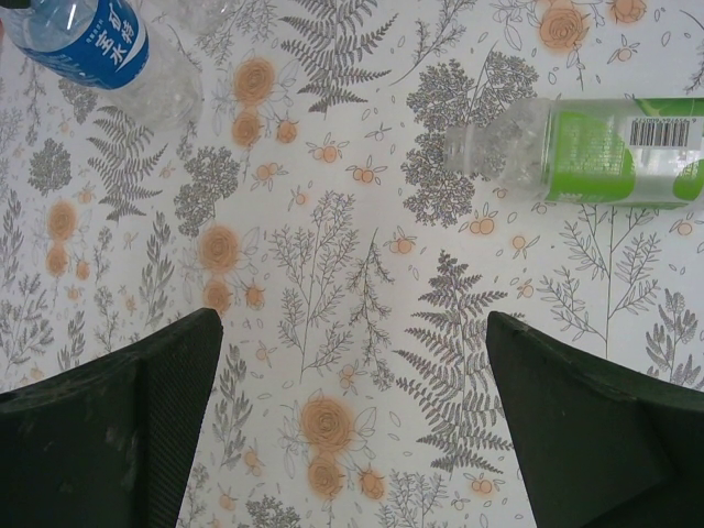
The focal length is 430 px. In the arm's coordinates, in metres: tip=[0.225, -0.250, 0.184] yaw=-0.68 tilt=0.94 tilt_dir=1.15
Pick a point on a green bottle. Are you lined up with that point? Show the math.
Green bottle: at (631, 153)
Spot straight below the gripper: (436, 296)
Offset right in the picture ≈ 0.112 m
Offset up in the picture ≈ 0.079 m
Picture right, in the arm's axes = (cos(yaw), sin(yaw)) = (cos(-0.68), sin(-0.68)) = (0.778, -0.629)
Picture up, in the arm's axes = (-sin(yaw), cos(yaw)) = (0.629, 0.778)
Move = offset right × picture right + offset up × picture up = 0.112 × (0.778, -0.629) + 0.079 × (0.629, 0.778) = (0.137, -0.009) m
Goal = tip + move = (0.225, -0.250) + (0.137, -0.009) = (0.362, -0.259) m
Length of the move = √(0.137² + (-0.009)²) = 0.137 m
Lined up (within 0.02 m)? 0.137 ≥ 0.02, so no
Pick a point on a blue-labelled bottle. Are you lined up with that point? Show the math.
Blue-labelled bottle: at (96, 43)
Spot straight below the gripper: (436, 296)
Offset right in the picture ≈ -0.168 m
Offset up in the picture ≈ 0.149 m
Picture right, in the arm's axes = (cos(yaw), sin(yaw)) = (cos(-0.68), sin(-0.68)) = (0.778, -0.629)
Picture up, in the arm's axes = (-sin(yaw), cos(yaw)) = (0.629, 0.778)
Move = offset right × picture right + offset up × picture up = -0.168 × (0.778, -0.629) + 0.149 × (0.629, 0.778) = (-0.037, 0.222) m
Goal = tip + move = (0.225, -0.250) + (-0.037, 0.222) = (0.188, -0.028) m
Length of the move = √((-0.037)² + 0.222²) = 0.225 m
Lined up (within 0.02 m)? 0.225 ≥ 0.02, so no
